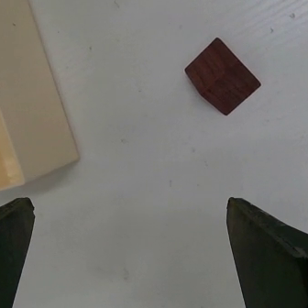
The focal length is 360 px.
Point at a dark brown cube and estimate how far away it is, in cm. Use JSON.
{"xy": [223, 77], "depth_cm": 21.2}
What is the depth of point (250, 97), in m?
0.23
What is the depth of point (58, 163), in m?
0.24
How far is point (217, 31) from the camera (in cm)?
22.3
